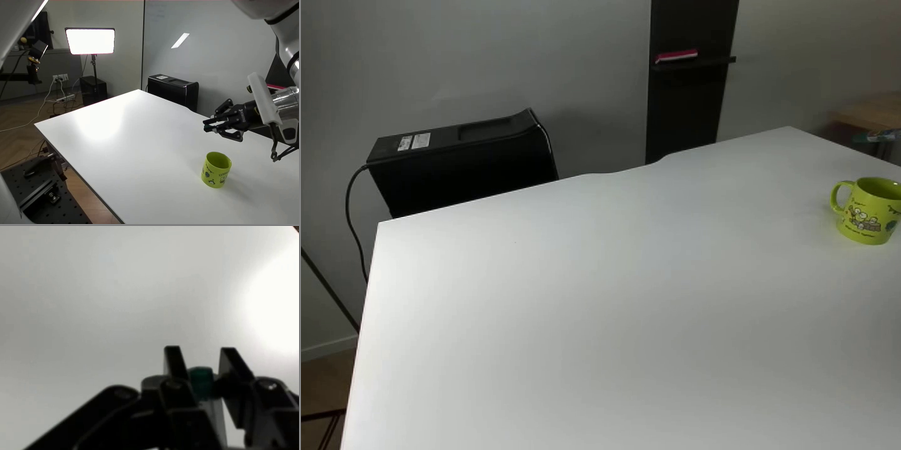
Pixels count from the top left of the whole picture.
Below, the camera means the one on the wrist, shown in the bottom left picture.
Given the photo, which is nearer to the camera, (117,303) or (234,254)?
(117,303)

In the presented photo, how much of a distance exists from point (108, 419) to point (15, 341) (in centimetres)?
28.1

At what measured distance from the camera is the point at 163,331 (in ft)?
1.569

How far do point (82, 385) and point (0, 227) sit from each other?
20.7 cm

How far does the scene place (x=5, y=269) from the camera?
1.263 ft

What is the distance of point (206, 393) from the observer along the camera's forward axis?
6.36 inches

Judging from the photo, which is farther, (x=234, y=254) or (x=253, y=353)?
(x=234, y=254)

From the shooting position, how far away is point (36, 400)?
0.345 metres

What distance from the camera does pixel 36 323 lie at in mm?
379

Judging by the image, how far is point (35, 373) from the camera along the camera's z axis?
0.356 meters

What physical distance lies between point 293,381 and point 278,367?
0.114 ft

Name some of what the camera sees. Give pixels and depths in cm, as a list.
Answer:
- marker (202, 383): 16.1 cm

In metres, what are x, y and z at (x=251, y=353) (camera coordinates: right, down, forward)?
(0.161, 0.025, 0.566)

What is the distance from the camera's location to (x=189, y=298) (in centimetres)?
53.8

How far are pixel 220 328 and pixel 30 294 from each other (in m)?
0.291

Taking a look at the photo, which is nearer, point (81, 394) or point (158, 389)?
point (158, 389)

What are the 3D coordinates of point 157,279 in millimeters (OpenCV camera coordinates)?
(11, -86, 516)

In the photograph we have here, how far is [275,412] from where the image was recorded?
10.5 cm
